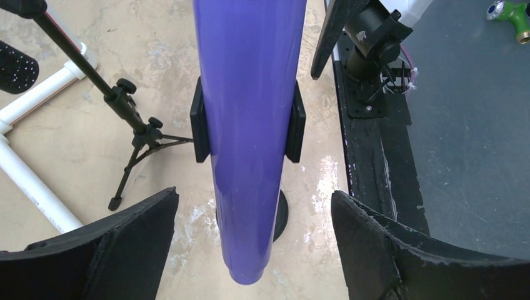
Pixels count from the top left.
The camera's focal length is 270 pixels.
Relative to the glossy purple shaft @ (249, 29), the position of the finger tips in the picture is lower.
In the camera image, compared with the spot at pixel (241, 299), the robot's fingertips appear higher.
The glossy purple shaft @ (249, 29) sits 94 mm from the gripper's fingertips.
